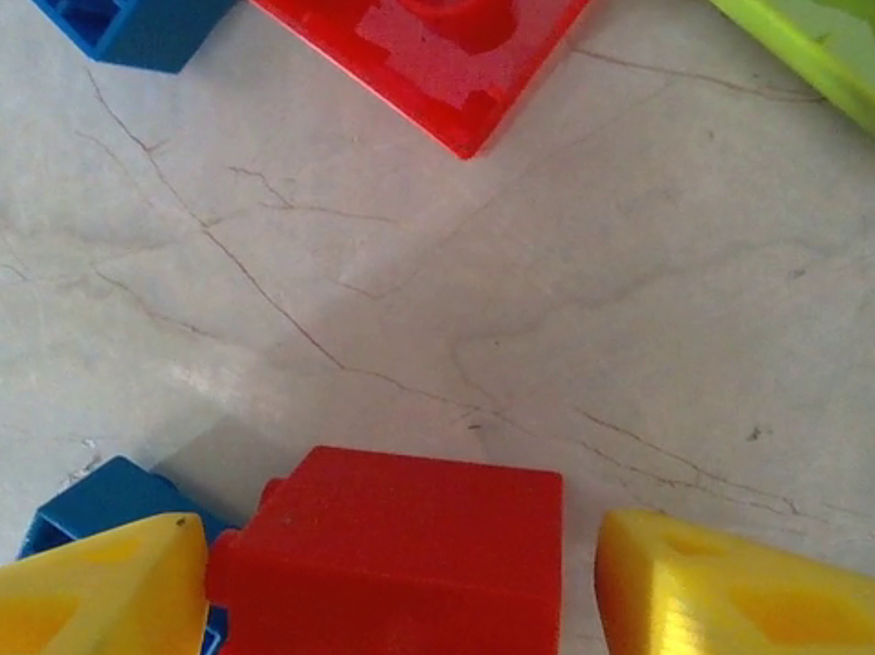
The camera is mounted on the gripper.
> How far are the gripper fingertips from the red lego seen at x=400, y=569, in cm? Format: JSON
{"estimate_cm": 1.4}
